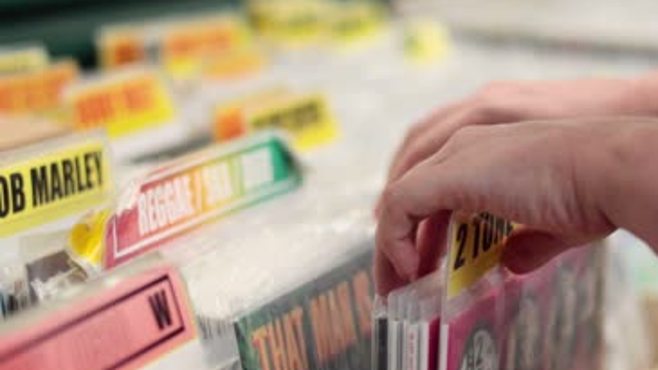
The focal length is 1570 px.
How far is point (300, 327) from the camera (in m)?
0.87
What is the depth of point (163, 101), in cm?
125.7
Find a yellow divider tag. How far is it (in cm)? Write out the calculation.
Position in the image: (121, 103)
Edge pixels: (69, 107), (172, 98)
Apparent size = √((172 - 69)² + (107 - 98)²) = 103 px
Real size ≈ 8.0 cm
Distance = focal length · real size / apparent size = 1570 · 8.0 / 103 = 121.9 cm
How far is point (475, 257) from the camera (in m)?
0.85
